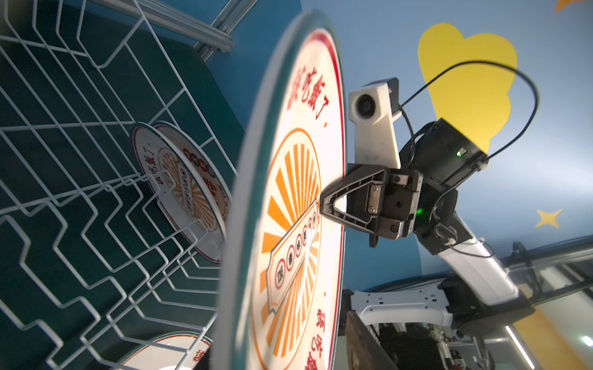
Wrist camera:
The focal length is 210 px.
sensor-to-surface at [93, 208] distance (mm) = 263
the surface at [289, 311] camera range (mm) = 129
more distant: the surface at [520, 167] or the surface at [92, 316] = surface at [520, 167]
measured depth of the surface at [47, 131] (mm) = 252
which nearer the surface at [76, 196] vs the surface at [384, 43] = surface at [76, 196]
